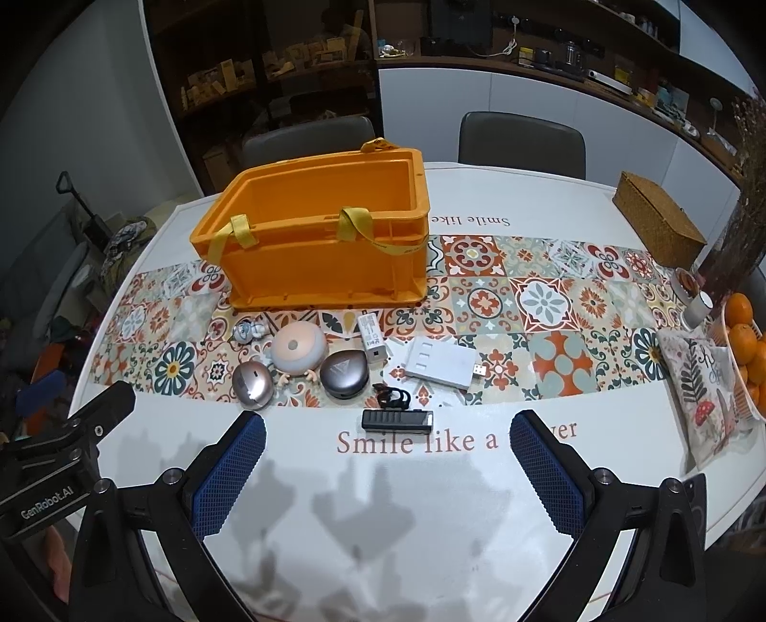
- Which side of the silver mouse is the inner side, facing the white charger, in the image, right or left?
= right
- Suppose the lens faces north horizontally: is the silver mouse more to the east or west of the image centre?
= west
